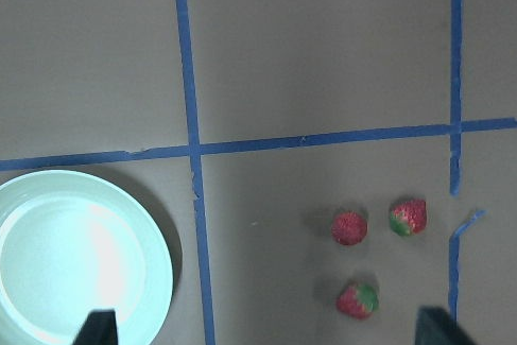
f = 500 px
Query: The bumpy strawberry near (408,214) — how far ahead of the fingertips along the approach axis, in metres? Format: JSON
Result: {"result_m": 0.282}
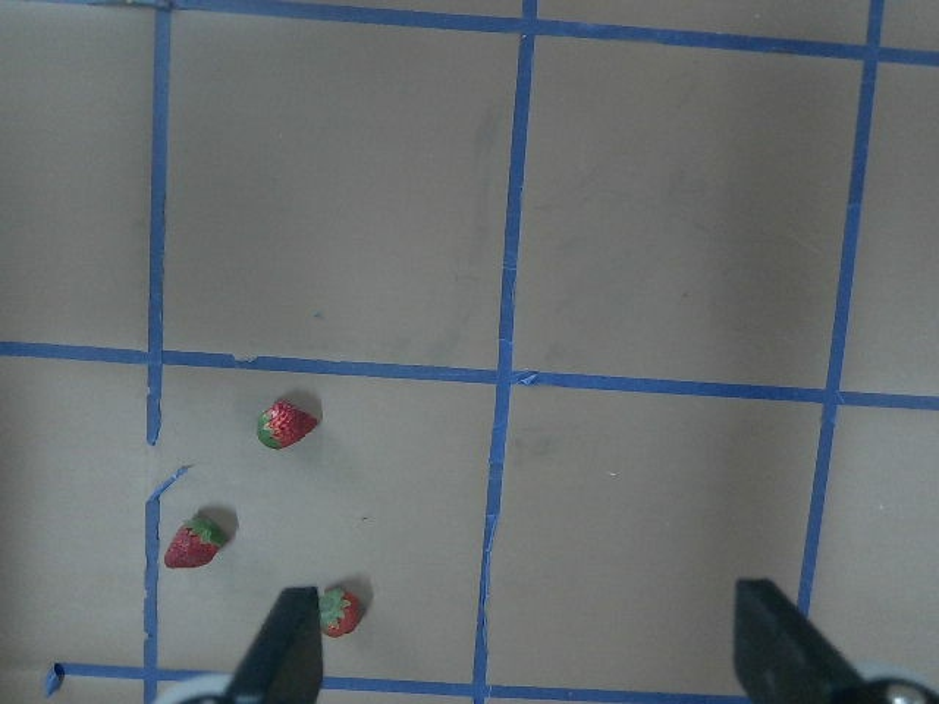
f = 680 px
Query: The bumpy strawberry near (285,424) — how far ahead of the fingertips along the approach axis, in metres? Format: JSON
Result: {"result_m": 0.292}
